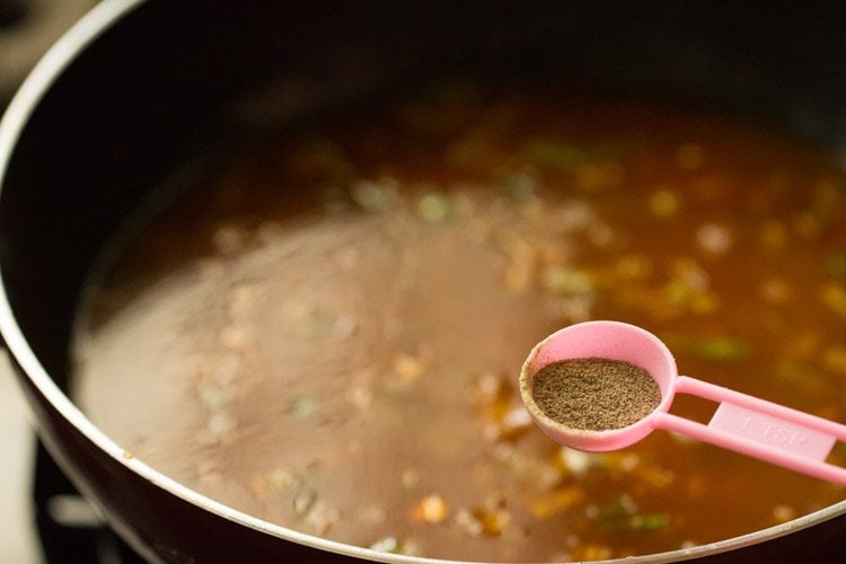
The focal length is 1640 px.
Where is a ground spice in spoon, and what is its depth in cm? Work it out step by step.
Location: (595, 393)
Edges: (531, 390), (660, 396)
Apparent span = sqrt((660 - 531)**2 + (396 - 390)**2) = 129 px
Real span ~ 2.5 cm
Depth = focal length * real span / apparent span = 1640 * 2.5 / 129 = 31.8 cm
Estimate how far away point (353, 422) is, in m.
0.40
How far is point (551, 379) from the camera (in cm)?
32.0
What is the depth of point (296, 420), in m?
0.41
